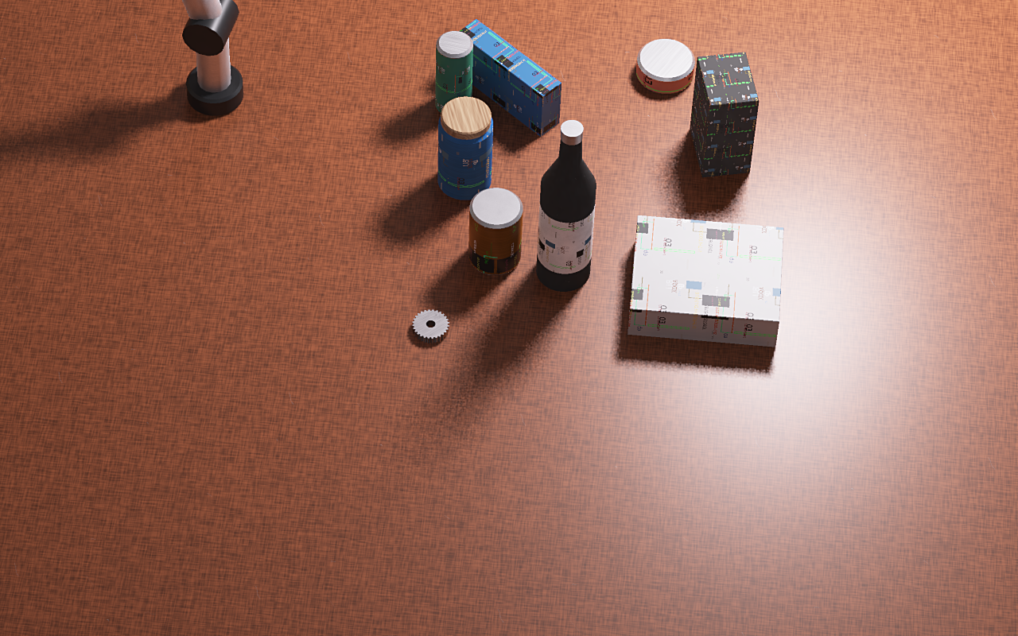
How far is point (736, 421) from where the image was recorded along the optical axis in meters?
4.459

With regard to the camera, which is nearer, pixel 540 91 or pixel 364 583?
pixel 364 583

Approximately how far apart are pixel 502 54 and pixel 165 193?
1.719 ft

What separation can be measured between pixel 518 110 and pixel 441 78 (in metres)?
0.128

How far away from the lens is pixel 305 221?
15.281 feet

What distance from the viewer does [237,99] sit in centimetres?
477.0

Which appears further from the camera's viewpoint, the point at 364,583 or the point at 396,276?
the point at 396,276

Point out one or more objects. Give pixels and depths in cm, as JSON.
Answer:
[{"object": "can", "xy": [495, 230], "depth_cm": 452.5}, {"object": "gear", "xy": [430, 320], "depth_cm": 453.9}]

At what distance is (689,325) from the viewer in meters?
4.518

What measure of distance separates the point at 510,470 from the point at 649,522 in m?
0.201

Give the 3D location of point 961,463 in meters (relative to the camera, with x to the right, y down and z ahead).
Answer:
(0.609, 0.196, 4.426)

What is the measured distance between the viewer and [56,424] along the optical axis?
442.6cm

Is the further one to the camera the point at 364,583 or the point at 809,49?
the point at 809,49

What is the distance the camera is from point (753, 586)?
4.295 m

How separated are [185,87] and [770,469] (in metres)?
1.062

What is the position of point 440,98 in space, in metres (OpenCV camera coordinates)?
(-0.100, -0.317, 4.763)

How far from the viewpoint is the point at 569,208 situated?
14.598 feet

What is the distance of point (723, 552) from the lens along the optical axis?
432.7cm
